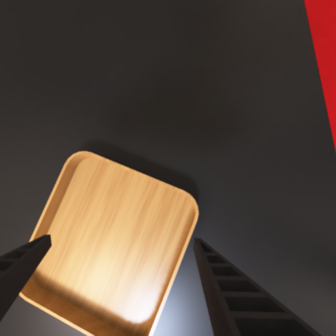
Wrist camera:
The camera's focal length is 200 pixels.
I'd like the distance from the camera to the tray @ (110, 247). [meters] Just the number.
0.268
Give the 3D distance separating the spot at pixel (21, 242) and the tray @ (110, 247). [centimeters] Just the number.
13.1
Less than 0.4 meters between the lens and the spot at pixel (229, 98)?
yes
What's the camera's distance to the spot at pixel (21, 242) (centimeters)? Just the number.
27.5
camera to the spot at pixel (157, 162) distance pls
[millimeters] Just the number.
284
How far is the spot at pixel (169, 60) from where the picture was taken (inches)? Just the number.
11.9
